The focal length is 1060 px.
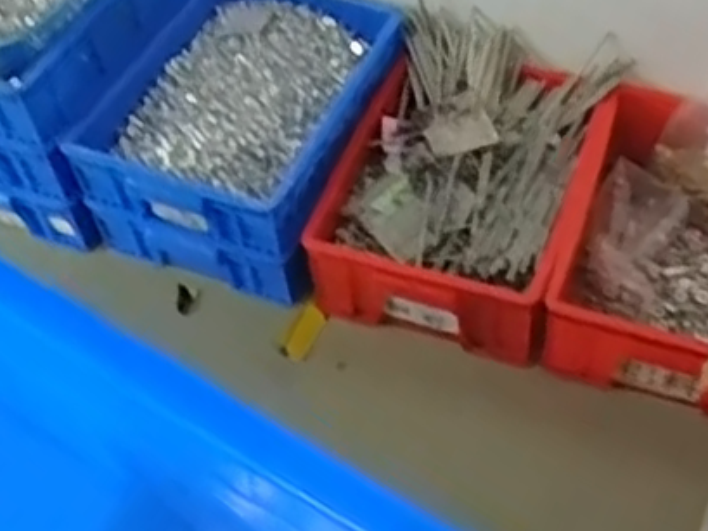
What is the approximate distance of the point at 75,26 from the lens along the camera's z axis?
1.46 m

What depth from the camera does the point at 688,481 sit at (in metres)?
1.31

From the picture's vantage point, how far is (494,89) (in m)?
1.52

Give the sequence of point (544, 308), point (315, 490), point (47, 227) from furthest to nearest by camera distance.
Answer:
point (47, 227) → point (544, 308) → point (315, 490)

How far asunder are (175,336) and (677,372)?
0.65 metres

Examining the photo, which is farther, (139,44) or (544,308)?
(139,44)

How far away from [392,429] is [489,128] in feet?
1.39

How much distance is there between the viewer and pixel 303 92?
5.028 ft

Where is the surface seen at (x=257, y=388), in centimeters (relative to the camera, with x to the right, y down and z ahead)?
(-12.3, 15.7, 141.5)

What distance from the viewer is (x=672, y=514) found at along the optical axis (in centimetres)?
131.0

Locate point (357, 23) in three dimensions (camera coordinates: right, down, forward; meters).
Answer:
(0.004, -0.368, 1.597)

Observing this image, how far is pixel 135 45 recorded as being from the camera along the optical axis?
152.4cm

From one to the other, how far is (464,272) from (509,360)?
0.433 feet

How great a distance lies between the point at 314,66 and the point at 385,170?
22.2 cm

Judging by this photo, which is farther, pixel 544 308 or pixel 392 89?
pixel 392 89

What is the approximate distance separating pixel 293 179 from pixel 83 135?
0.919 feet

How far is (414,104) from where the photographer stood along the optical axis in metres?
1.56

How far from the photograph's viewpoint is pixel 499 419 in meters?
1.38

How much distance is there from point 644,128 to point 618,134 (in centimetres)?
5.7

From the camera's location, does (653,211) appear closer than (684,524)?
No

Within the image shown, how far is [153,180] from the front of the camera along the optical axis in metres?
1.39

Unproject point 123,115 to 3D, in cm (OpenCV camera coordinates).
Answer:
(-31.6, -20.9, 149.8)

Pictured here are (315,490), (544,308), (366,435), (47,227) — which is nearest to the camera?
(315,490)
